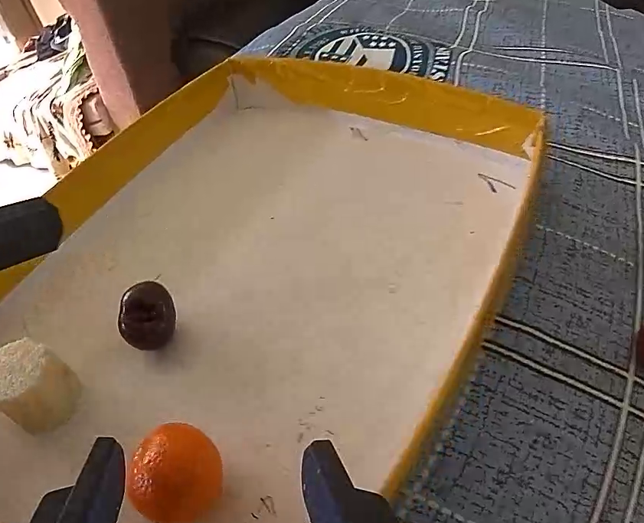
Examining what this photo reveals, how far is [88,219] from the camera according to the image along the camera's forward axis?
0.862 ft

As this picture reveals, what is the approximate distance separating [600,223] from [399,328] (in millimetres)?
141

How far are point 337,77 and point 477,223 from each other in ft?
0.445

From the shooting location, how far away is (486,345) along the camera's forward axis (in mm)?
191

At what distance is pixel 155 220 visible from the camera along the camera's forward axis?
26.1 centimetres

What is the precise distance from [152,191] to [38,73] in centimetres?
204.5

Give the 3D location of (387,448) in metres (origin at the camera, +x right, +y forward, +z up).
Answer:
(0.026, 0.161, -0.066)

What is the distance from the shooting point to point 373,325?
200 mm

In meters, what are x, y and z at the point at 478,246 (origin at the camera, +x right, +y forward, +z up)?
(0.078, 0.226, 0.009)

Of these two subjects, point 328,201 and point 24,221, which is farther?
point 328,201

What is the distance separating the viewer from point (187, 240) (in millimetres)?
247

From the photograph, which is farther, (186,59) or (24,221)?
(186,59)

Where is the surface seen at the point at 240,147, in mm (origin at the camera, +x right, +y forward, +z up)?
(-51, 302, 76)

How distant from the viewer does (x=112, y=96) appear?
1.314 m

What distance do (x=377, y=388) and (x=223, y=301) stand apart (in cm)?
8.3

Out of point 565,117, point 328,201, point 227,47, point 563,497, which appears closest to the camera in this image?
point 563,497

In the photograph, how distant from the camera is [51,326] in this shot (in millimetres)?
213

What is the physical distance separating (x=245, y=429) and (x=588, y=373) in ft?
0.486

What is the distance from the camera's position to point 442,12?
45.2 cm

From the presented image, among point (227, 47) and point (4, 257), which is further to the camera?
point (227, 47)

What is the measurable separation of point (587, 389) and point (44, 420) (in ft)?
0.767

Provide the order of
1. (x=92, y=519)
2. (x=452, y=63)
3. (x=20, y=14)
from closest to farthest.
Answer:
(x=92, y=519)
(x=452, y=63)
(x=20, y=14)

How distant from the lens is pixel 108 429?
173 millimetres
